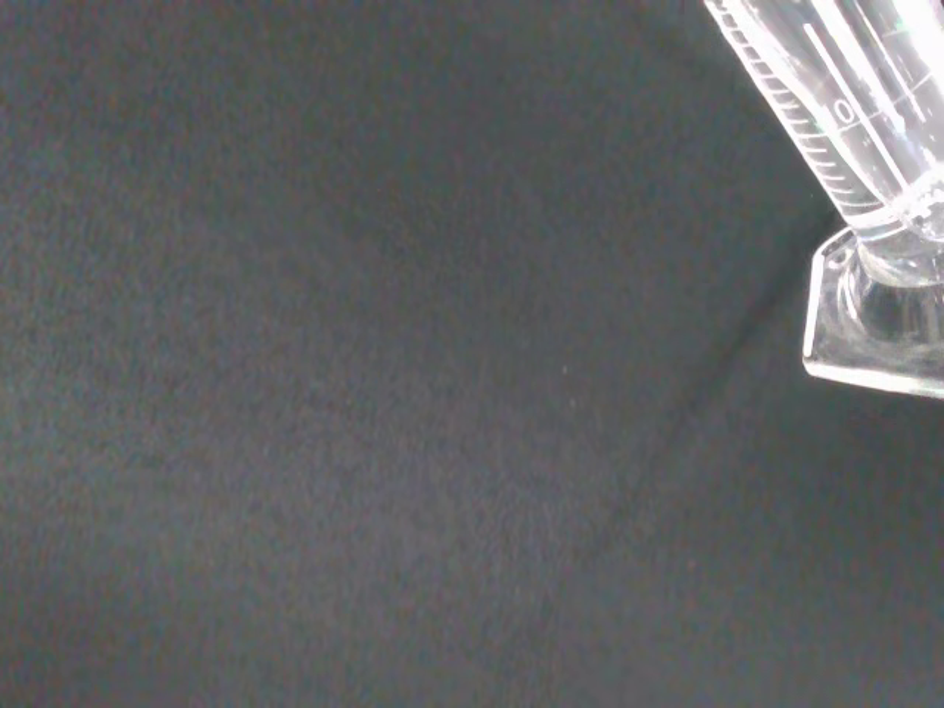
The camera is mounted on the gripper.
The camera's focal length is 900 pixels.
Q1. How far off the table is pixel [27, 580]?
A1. about 0.0 inches

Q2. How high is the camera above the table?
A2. about 11.3 inches

